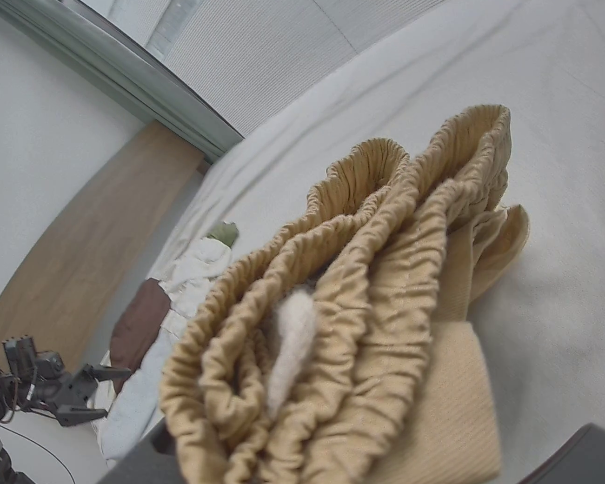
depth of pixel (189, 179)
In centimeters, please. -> 130.0
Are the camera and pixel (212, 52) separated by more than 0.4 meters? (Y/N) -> Y
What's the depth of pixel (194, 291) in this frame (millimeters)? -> 433
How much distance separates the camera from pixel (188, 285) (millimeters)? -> 445
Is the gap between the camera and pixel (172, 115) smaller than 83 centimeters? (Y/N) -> N
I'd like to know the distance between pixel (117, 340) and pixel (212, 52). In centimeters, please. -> 134.0
